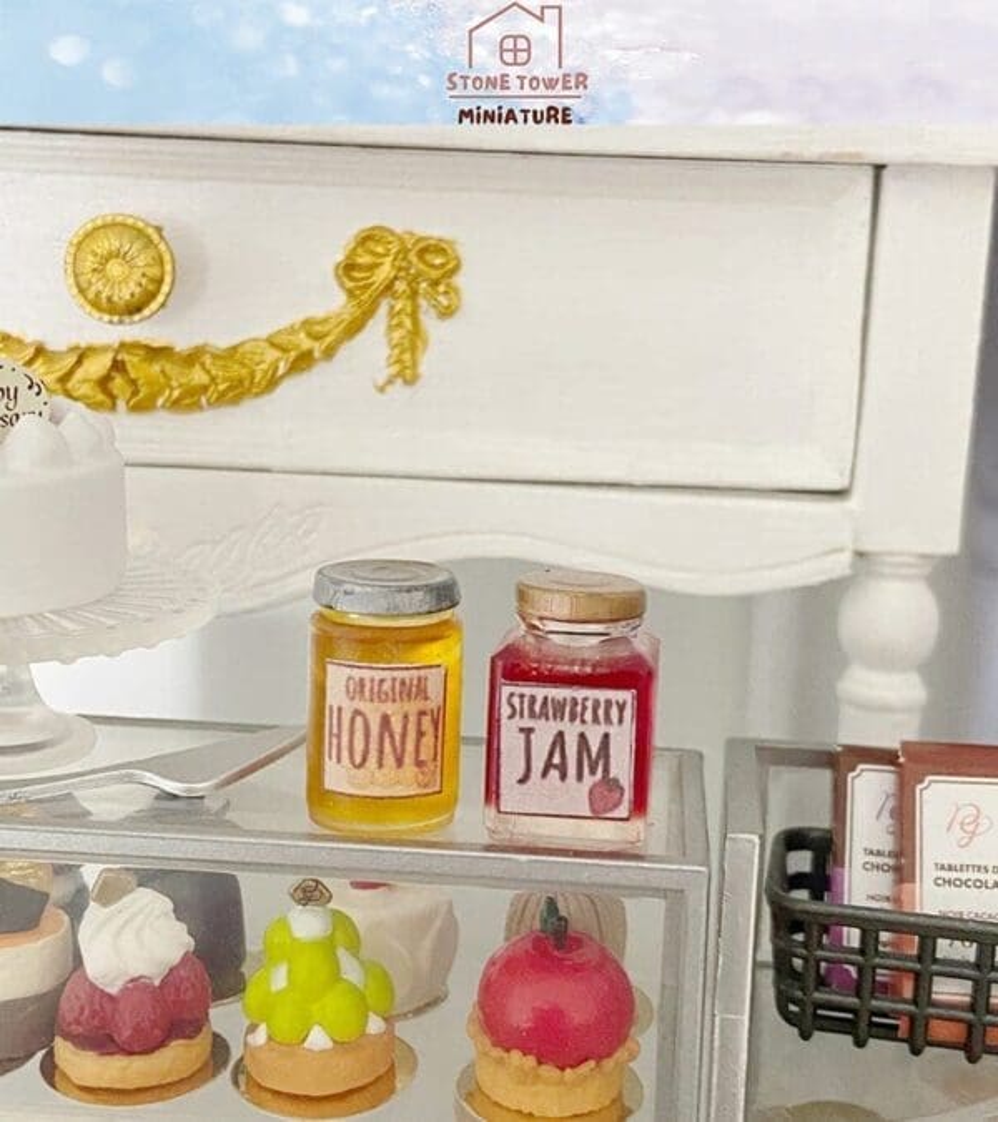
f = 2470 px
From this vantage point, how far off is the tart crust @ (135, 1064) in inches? Looks like 7.9 inches.
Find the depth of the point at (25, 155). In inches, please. The depth is 8.0 inches.
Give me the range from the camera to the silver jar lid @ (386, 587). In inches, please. About 7.6 inches from the camera.
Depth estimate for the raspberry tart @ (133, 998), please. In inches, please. Close to 7.9 inches.
